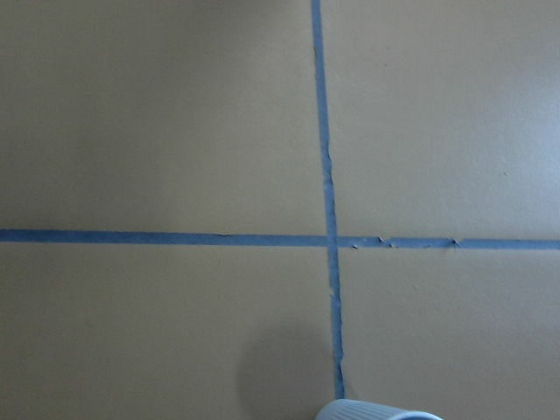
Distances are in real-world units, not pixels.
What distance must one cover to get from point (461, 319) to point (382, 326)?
0.082 m

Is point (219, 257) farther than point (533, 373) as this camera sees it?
No

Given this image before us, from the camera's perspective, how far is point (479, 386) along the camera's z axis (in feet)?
1.227

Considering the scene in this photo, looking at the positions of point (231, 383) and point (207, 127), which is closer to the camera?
point (231, 383)

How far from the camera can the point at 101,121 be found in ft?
1.130

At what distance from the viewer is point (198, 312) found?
0.330m

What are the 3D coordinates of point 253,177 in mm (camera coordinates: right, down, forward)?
(-24, -32, 366)

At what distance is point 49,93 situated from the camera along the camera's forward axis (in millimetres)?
339

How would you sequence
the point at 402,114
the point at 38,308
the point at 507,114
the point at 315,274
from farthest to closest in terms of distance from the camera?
the point at 507,114 > the point at 402,114 > the point at 315,274 > the point at 38,308

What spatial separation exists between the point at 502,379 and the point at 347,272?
181mm

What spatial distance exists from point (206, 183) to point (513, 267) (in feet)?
1.032

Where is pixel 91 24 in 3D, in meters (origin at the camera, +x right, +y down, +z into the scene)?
(-0.168, -0.167, 0.360)

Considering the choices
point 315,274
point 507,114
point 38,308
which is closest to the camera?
point 38,308

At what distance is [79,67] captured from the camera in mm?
350

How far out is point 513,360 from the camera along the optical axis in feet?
1.271

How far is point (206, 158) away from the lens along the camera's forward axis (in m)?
0.359

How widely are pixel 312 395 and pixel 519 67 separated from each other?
1.401ft

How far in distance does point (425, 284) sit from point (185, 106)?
0.906 ft

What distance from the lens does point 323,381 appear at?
1.121 feet

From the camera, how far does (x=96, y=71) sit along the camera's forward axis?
35.2 centimetres

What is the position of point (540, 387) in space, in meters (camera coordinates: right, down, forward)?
(0.250, 0.168, 0.388)

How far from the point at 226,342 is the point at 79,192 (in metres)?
0.169

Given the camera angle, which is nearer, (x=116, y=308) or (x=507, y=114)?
(x=116, y=308)
